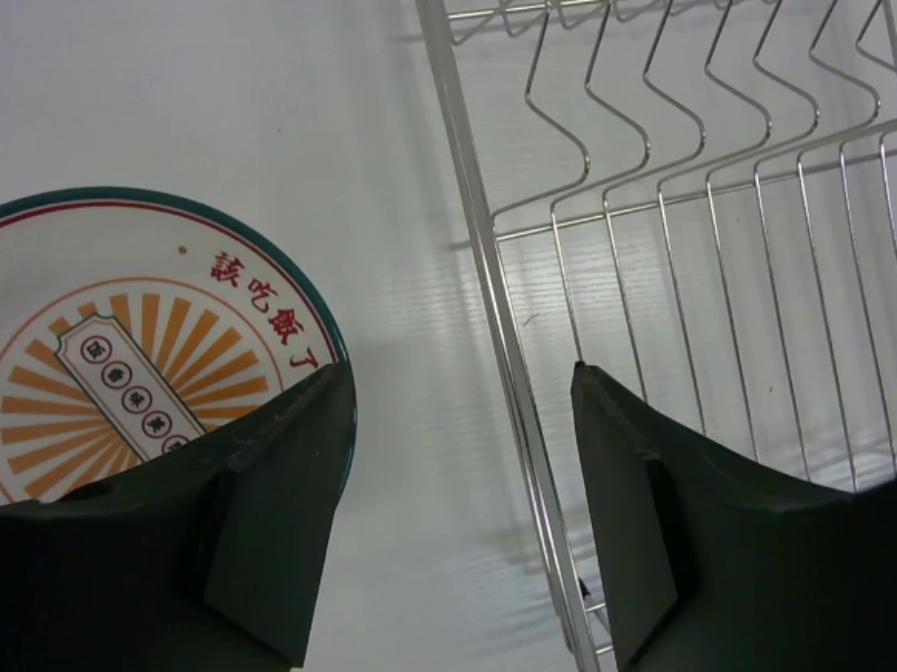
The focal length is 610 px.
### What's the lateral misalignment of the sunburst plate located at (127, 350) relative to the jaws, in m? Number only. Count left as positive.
0.153

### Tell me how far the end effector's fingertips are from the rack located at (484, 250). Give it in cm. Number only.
16.5

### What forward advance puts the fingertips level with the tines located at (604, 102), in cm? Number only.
21.3

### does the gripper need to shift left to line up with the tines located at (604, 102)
no

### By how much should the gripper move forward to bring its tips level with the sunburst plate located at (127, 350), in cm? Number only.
7.5

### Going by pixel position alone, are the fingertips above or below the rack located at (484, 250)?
below

